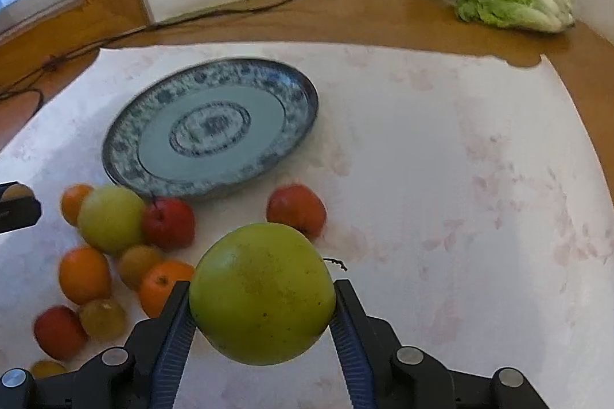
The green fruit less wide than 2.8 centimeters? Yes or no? No
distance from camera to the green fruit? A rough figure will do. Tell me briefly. The depth is 9 centimeters.
